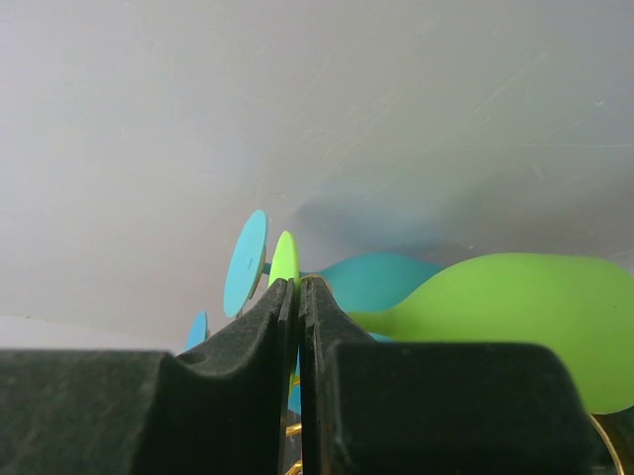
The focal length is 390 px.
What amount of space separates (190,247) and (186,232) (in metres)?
0.033

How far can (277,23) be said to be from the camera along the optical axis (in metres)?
0.180

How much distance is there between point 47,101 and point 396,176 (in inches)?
9.05

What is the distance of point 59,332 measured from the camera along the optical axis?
71.6cm

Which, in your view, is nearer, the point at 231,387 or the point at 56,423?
the point at 56,423

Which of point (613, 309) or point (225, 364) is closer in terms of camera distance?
point (225, 364)

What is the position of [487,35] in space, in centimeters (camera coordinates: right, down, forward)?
(7.7, -9.3, 17.3)

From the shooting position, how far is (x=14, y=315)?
695mm

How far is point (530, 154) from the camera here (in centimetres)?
23.4

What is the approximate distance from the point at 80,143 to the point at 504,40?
0.274 metres

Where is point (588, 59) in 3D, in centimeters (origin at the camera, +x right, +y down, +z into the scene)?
(12.5, -8.4, 17.8)

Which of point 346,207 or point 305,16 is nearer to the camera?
point 305,16

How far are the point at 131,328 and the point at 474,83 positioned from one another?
2.397 feet

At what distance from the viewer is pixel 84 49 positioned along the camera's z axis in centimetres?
20.5

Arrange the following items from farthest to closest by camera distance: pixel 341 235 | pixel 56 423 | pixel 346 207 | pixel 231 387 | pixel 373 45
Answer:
pixel 341 235 > pixel 346 207 > pixel 373 45 > pixel 231 387 > pixel 56 423

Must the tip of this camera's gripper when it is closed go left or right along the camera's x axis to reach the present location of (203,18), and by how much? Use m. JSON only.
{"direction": "left", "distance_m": 0.045}

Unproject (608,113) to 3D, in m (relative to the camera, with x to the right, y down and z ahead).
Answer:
(0.153, -0.067, 0.202)

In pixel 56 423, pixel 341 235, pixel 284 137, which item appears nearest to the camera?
pixel 56 423

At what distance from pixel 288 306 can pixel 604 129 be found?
20.7 cm

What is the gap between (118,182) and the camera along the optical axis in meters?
0.313

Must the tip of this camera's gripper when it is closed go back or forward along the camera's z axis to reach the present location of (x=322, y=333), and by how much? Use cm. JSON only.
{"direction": "back", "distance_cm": 6.2}

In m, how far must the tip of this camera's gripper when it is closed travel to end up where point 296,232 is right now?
0.201

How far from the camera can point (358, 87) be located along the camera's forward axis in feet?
0.678

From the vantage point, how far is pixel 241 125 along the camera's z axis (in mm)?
241

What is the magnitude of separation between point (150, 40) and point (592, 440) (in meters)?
0.228

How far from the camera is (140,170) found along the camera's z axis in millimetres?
296

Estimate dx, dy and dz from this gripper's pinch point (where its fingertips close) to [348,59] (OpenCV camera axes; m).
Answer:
(0.023, -0.107, 0.043)
